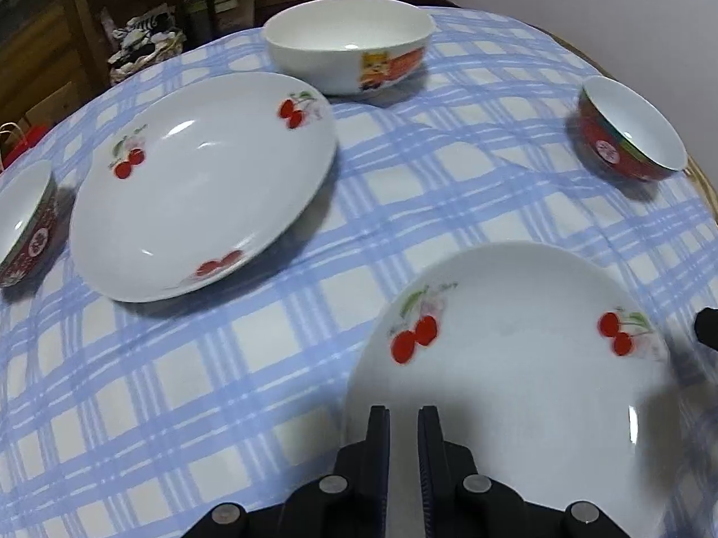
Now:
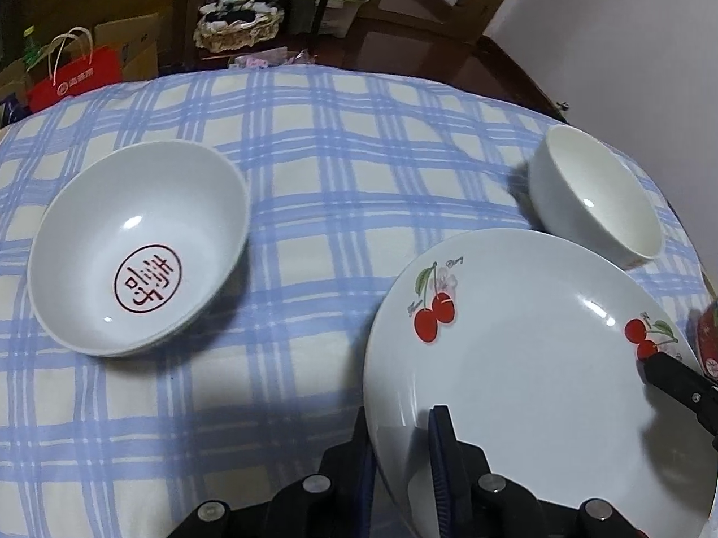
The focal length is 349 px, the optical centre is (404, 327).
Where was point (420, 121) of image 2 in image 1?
[199, 68]
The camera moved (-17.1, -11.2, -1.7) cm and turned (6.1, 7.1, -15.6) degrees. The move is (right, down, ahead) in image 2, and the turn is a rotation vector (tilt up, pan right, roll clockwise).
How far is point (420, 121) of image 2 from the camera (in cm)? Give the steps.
Match in image 1: (199, 68)
Lens distortion: too large to triangulate
Depth by eye: about 25.1 cm
